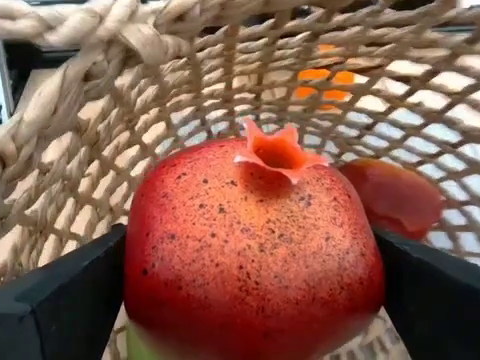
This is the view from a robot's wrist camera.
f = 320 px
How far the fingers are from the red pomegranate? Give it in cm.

Roughly 3.3 cm.

